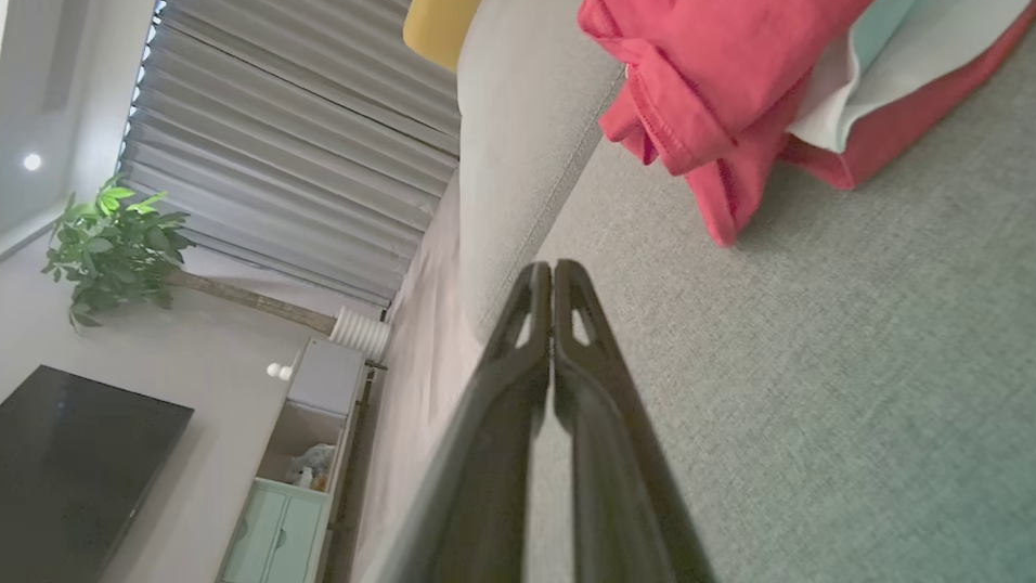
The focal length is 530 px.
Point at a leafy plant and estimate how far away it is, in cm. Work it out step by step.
Pixel: (119, 243)
Edges: (44, 267), (180, 232)
Apparent span = sqrt((180 - 44)^2 + (267 - 232)^2) = 140 px
Actual span ≈ 72.5 cm
Distance from the camera = focal length * actual span / apparent span = 530 * 72.5 / 140 = 274.5 cm
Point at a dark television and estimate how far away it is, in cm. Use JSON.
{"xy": [18, 514], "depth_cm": 188.6}
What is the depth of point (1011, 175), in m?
0.127
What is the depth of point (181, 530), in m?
2.222
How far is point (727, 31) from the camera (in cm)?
16.8
